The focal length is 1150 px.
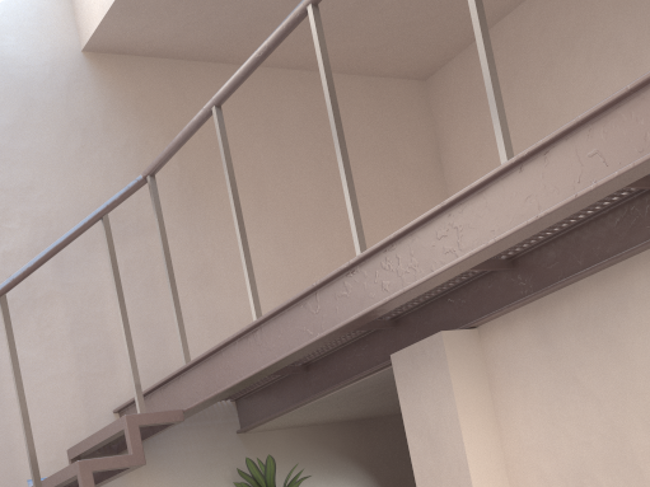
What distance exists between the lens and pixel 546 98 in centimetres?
712

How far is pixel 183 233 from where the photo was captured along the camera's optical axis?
6919 mm

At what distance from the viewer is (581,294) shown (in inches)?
167

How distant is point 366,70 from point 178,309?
2809 millimetres

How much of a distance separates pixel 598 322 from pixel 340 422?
309 cm

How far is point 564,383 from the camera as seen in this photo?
4307 millimetres

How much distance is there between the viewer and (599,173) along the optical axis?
3159 mm

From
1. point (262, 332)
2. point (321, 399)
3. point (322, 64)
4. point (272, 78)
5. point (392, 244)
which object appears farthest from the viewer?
point (272, 78)

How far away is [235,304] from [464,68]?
2232 millimetres

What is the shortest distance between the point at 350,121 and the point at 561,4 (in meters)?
1.54

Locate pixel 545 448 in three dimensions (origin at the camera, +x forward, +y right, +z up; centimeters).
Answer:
(440, 85, -78)

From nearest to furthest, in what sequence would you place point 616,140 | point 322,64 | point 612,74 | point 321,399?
point 616,140 → point 322,64 → point 321,399 → point 612,74

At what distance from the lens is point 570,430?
427cm

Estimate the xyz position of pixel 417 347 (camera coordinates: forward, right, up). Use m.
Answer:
(4.82, 0.38, -0.43)

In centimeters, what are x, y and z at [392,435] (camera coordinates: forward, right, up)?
(714, 41, -118)

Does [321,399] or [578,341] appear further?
[321,399]

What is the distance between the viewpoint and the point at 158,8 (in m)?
6.68

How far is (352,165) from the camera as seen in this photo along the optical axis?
7663mm

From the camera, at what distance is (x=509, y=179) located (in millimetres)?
3488

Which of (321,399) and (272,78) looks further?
(272,78)

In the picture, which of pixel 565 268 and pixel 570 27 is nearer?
pixel 565 268

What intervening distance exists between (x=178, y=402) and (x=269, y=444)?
119 centimetres

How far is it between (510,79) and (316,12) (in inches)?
125
